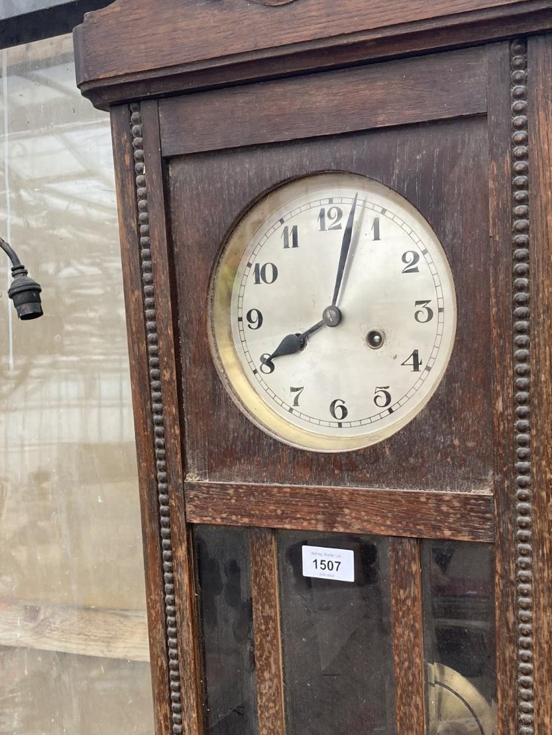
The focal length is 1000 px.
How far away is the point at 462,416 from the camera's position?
0.77 metres

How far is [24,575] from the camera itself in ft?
4.81

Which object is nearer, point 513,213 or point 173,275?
point 513,213

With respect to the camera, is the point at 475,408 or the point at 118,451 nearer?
the point at 475,408

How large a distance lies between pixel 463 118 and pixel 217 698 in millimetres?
545

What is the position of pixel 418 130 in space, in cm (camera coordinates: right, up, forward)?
(11, 18, 79)

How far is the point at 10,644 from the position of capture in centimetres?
148

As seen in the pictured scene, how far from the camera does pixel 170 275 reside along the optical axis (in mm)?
888

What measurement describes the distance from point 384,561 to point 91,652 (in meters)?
0.75

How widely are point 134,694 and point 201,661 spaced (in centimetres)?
53

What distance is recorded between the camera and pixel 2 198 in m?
1.48

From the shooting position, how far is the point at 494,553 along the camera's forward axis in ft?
2.51

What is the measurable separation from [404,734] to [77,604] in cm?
74

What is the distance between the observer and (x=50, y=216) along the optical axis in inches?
56.7

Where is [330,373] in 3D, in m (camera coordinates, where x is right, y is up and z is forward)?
(0.05, -0.01, 0.84)

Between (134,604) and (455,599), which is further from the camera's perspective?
(134,604)

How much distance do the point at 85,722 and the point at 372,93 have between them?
40.2 inches

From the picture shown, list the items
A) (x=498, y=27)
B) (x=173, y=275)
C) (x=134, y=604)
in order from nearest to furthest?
(x=498, y=27) → (x=173, y=275) → (x=134, y=604)

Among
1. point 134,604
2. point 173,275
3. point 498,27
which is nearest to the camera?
point 498,27

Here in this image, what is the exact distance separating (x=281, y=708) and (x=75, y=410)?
68 centimetres

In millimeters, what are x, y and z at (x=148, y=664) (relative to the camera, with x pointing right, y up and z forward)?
(-180, -420, 1377)

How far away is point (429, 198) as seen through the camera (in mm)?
786

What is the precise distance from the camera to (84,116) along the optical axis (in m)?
1.42
